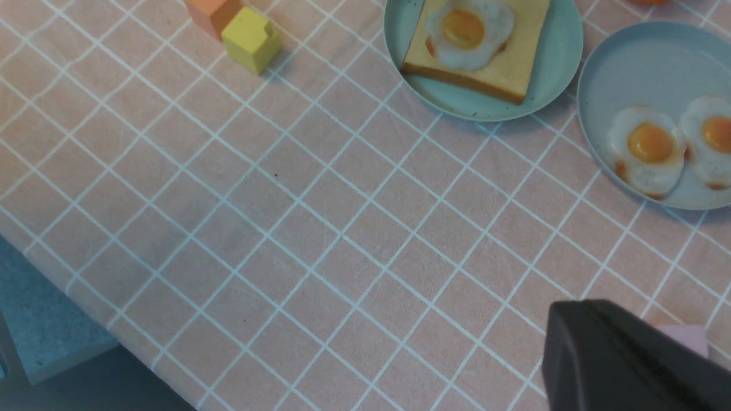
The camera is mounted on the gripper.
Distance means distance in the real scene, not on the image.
The direct distance between the spot at (279, 200) and the spot at (599, 166) works out to 28.7 centimetres.
From the viewpoint of this photo, the spot at (599, 166) is 46.9 centimetres away.
The camera is separated from the spot at (81, 183) by 44.5 centimetres.
The Euclidean distance from the spot at (307, 120) to the spot at (225, 303) measures 17.7 centimetres.
